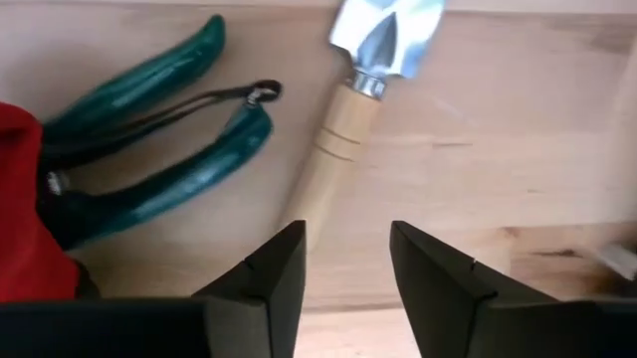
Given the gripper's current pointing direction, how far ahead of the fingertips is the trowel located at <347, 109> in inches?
0.8 inches

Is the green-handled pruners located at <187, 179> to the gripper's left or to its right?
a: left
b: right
a

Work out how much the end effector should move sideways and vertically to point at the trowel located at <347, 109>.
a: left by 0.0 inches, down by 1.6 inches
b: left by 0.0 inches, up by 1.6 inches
b

